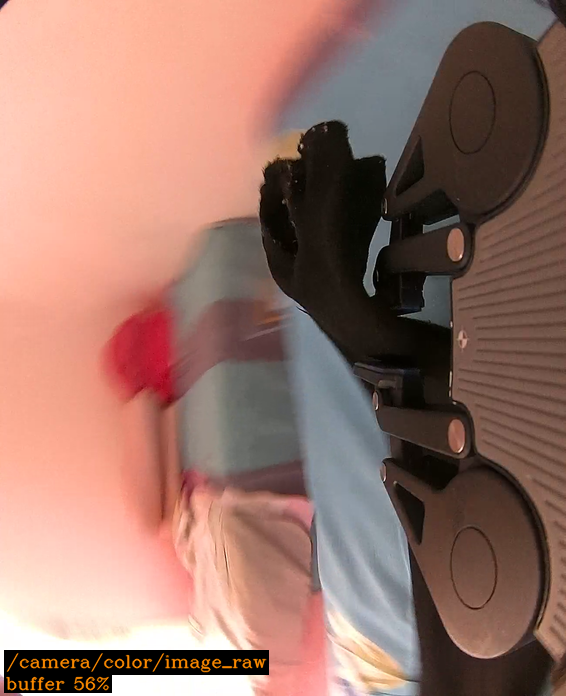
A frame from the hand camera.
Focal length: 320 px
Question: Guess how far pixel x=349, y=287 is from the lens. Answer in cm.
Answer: 9.4 centimetres

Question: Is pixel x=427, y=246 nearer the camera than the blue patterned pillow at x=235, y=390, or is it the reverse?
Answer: pixel x=427, y=246

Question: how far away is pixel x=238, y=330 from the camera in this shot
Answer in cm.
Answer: 76.4 centimetres

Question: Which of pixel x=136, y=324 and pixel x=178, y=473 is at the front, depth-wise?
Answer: pixel x=178, y=473

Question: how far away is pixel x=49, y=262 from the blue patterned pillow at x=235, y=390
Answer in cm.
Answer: 86.4 centimetres

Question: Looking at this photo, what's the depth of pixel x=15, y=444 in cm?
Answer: 88.9 centimetres

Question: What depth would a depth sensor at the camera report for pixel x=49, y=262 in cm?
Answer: 93.5 centimetres

